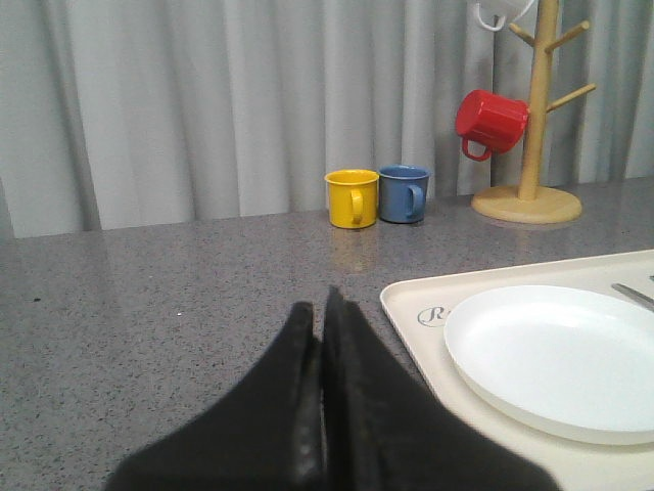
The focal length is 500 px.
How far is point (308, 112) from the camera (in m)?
0.745
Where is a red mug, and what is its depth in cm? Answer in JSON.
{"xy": [492, 120], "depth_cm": 66.0}
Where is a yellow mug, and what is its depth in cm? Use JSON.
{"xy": [353, 186], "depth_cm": 66.5}
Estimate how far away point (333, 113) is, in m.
0.738
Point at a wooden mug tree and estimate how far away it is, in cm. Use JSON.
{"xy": [527, 202], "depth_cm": 73.5}
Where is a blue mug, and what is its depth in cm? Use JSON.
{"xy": [403, 183], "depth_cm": 67.9}
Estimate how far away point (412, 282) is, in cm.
50.6
